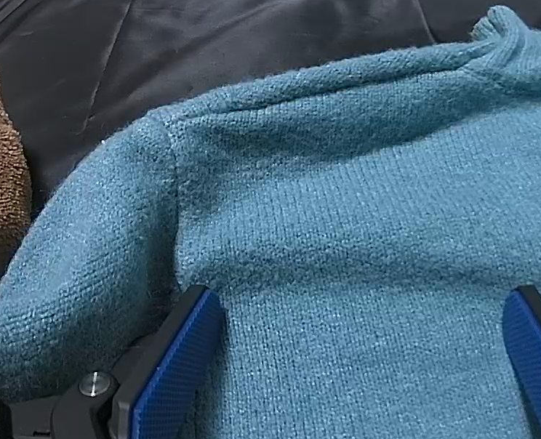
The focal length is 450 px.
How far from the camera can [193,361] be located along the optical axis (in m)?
0.103

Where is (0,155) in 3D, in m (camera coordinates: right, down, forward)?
(-0.093, -0.018, 0.130)

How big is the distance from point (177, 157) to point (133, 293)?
44 millimetres

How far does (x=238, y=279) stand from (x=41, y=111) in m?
0.151

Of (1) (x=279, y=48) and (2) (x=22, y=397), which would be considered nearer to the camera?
(2) (x=22, y=397)

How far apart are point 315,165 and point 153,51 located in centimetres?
12.4

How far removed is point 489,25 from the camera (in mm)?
158

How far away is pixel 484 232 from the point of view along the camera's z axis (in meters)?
0.120

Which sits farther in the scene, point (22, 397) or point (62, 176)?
point (62, 176)

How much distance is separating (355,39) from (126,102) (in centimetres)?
11.0

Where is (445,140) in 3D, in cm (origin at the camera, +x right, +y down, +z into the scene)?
(5.9, -2.6, 14.1)

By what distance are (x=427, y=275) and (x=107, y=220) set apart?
3.41 inches

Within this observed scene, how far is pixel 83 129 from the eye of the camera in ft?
0.623

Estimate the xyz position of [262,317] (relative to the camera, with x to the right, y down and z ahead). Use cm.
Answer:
(-0.3, 2.6, 12.0)

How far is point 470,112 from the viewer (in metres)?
0.144

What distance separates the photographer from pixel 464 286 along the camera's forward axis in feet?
0.372

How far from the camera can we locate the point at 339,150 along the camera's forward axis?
0.462ft

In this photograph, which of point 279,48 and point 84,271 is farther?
point 279,48

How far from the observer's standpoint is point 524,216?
0.394 feet

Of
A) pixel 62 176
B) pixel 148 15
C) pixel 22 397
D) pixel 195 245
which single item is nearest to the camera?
pixel 22 397

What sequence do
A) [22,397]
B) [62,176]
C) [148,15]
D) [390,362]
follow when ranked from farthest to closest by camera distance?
[148,15]
[62,176]
[390,362]
[22,397]

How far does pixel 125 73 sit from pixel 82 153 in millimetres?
50

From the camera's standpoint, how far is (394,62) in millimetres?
141
